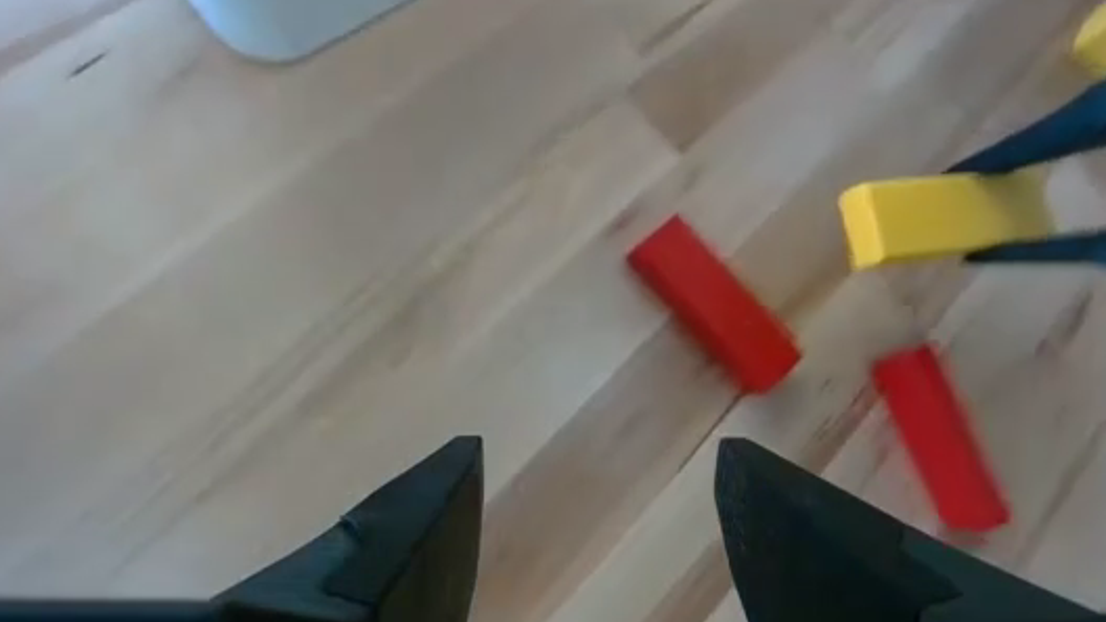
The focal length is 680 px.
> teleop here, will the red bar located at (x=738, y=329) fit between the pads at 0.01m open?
no
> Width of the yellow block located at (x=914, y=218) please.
approximately 0.029m
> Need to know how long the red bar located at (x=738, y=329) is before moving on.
approximately 0.075m
